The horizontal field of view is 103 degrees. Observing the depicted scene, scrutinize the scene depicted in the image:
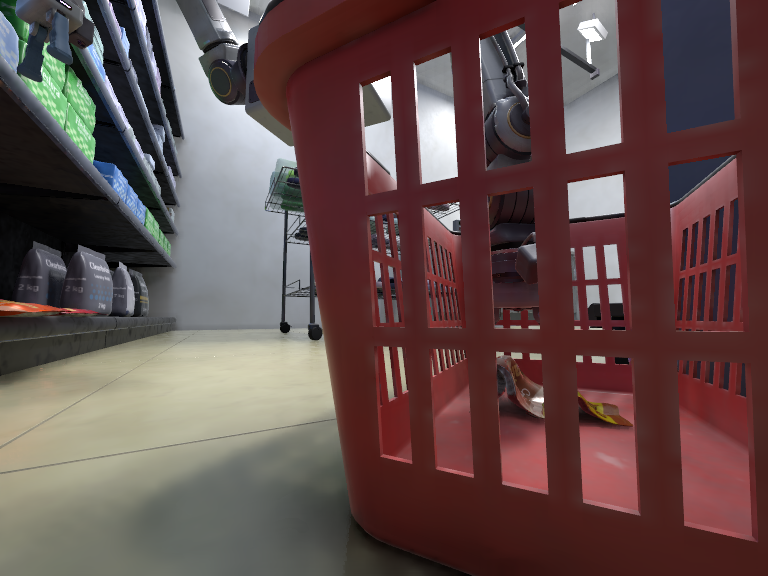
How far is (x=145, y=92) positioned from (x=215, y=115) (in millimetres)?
1211

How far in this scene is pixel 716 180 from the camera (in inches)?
11.14

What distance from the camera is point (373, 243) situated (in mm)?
2045

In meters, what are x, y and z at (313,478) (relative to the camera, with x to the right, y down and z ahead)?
(-0.043, 0.115, 0.186)

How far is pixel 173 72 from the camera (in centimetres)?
248.8

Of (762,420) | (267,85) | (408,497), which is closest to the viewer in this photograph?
(762,420)

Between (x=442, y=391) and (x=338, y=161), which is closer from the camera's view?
(x=338, y=161)

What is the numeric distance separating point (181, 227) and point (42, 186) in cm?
160.1

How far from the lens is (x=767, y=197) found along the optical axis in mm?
77

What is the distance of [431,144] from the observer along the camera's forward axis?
369.5 cm

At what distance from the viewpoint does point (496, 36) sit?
346mm

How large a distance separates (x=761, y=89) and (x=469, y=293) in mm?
88

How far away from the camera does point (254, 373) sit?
0.54 meters

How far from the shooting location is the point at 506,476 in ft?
0.59

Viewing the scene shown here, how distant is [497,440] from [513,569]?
0.04 meters

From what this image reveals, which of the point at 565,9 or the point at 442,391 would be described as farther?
the point at 565,9

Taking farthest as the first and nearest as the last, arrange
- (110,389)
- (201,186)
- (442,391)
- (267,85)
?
1. (201,186)
2. (110,389)
3. (442,391)
4. (267,85)

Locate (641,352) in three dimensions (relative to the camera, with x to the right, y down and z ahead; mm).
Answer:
(75, 19, 89)

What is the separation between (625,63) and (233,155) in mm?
3094

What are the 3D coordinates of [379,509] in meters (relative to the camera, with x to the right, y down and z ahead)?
(-0.002, 0.094, 0.130)

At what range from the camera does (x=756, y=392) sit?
79mm

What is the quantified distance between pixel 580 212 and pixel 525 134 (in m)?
4.32

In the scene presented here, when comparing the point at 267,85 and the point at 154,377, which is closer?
the point at 267,85
